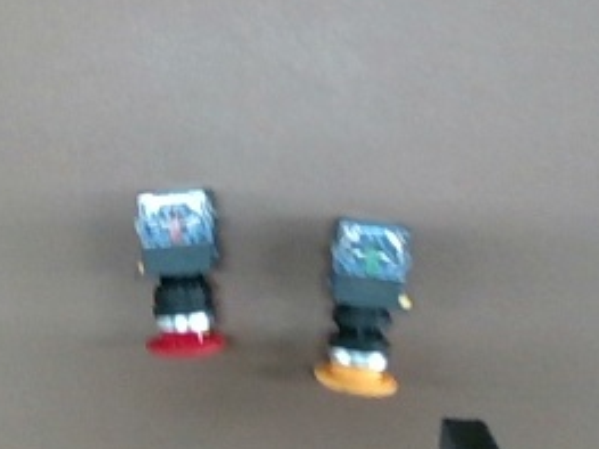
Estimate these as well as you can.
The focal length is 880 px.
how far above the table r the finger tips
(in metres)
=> 0.279 meters
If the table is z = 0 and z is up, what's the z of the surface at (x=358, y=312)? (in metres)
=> 0.024 meters
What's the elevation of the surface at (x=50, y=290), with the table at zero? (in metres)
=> 0.000 meters
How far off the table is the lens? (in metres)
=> 0.442 meters
